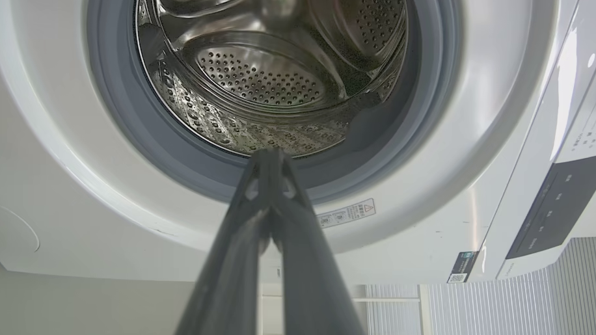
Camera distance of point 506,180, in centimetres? About 34.9 centimetres.
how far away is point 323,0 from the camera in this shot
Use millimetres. Roughly 596 millimetres from the viewpoint.
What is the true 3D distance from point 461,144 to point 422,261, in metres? Approximately 0.168 metres.
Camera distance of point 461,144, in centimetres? Its depth is about 33.9 centimetres.
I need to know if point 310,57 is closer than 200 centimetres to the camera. yep
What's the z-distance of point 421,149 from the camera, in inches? That's 13.6 inches.
